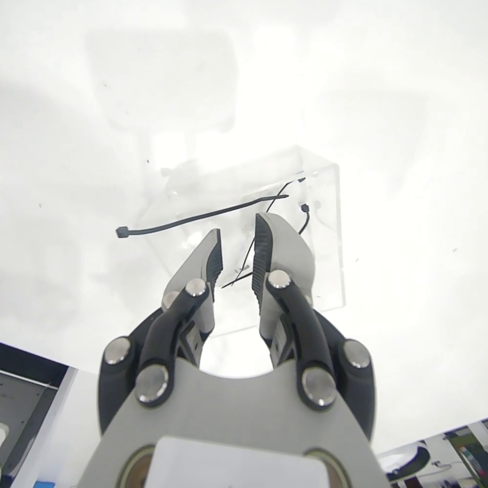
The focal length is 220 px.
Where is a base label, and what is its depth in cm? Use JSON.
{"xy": [238, 469], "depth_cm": 4.7}
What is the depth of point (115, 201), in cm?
13.8
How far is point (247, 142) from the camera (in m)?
0.124
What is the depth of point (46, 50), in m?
0.100
